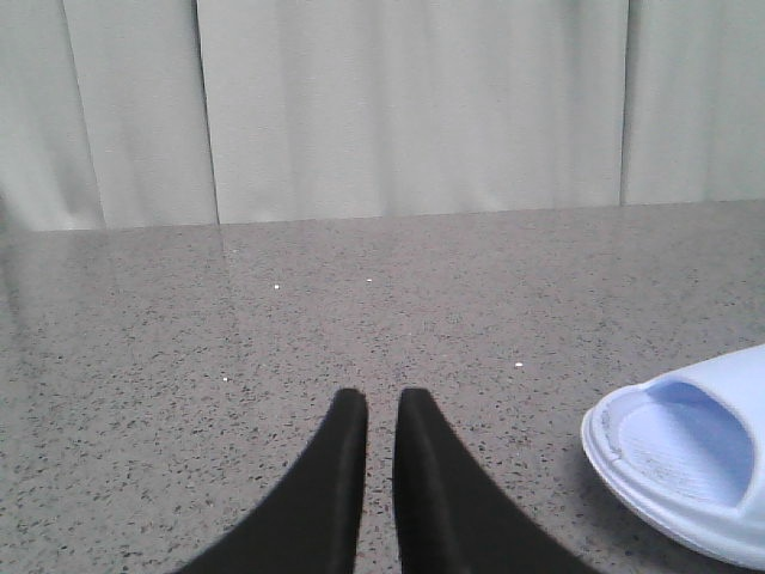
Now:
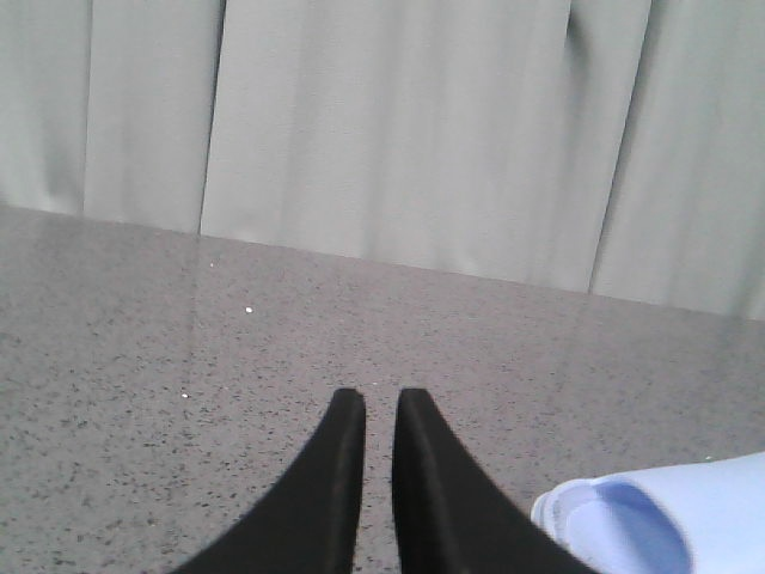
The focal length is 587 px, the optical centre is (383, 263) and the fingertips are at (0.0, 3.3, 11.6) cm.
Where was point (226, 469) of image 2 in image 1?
[274, 440]
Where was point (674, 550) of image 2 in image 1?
[740, 438]
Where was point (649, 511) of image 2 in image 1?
[707, 405]
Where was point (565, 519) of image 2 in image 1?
[618, 427]
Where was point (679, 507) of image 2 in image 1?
[736, 395]
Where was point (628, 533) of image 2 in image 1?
[688, 430]
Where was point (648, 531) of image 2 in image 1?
[709, 425]
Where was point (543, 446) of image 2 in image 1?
[590, 362]
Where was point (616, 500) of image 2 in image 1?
[670, 400]
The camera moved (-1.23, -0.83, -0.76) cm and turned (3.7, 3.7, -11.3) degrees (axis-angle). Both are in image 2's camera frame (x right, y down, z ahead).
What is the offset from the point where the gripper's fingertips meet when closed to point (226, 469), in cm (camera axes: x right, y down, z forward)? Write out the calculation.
Same point in image 1: (274, 440)
Lens distortion: small
With the camera's turn undone = (274, 440) rotated by (-3.7, -3.7, 11.3) degrees = (194, 455)
Shift in x = 194 - 226 = -32 px
Pixels from centre = 194 - 383 = -189 px
Depth = (focal length * move right - pixels from centre * move ahead) / shift = (587 * (-1.23) - (-189) * (-0.76)) / (-32) = (-722.01 - 143.64) / (-32) = -865.65 / (-32) = 27.1 cm
Right of the camera = (x - centre x) * depth / focal length = (226 - 383) * 27.1 / 587 = -7.2 cm
Down from the camera = (y - centre y) * depth / focal length = (469 - 263) * 27.1 / 587 = 9.5 cm
From the fingertips = (right, down, depth) - fingertips = (-7.2, 9.5, 27.1) - (0.0, 3.3, 11.6) = (-7.2, 6.2, 15.5) cm
Between the fingers? no
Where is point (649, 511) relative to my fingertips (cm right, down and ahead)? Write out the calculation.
Same point in image 1: (707, 405)
Lens distortion: small
With the camera's turn undone = (707, 405) rotated by (-3.7, -3.7, 11.3) degrees = (629, 497)
Shift in x = 629 - 649 = -20 px
Pixels from centre = 629 - 383 = 246 px
Depth = (focal length * move right - pixels from centre * move ahead) / shift = (587 * (-1.23) - 246 * (-0.76)) / (-20) = (-722.01 - (-186.96)) / (-20) = -535.05 / (-20) = 26.8 cm
Right of the camera ≈ 12.0 cm
Down from the camera ≈ 11.2 cm
From the fingertips = (right, down, depth) - fingertips = (12.0, 11.2, 26.8) - (0.0, 3.3, 11.6) = (12.0, 7.9, 15.2) cm
Between the fingers? no
